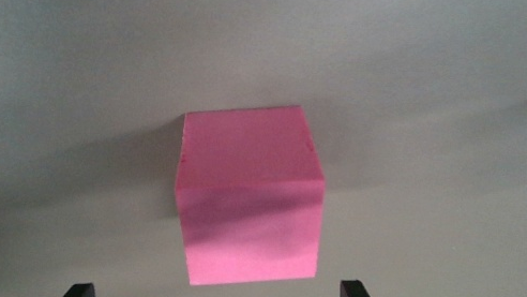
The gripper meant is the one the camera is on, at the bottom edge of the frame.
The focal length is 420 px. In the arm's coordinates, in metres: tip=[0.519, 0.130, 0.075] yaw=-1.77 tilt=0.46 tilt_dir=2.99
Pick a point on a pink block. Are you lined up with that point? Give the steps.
Pink block: at (250, 208)
Spot straight below the gripper: (220, 251)
Offset right in the image ≈ 0.013 m
Offset up in the image ≈ 0.024 m
Image right, in the arm's axes = (cos(yaw), sin(yaw)) = (cos(-1.77), sin(-1.77)) = (-0.198, -0.980)
Image up, in the arm's axes = (-sin(yaw), cos(yaw)) = (0.980, -0.198)
Move = offset right × image right + offset up × image up = 0.013 × (-0.198, -0.980) + 0.024 × (0.980, -0.198) = (0.021, -0.017) m
New position = tip + move = (0.519, 0.130) + (0.021, -0.017) = (0.540, 0.113) m
Distance to move = √(0.021² + (-0.017)²) = 0.027 m
Lined up (within 0.02 m)? 0.027 ≥ 0.02, so no
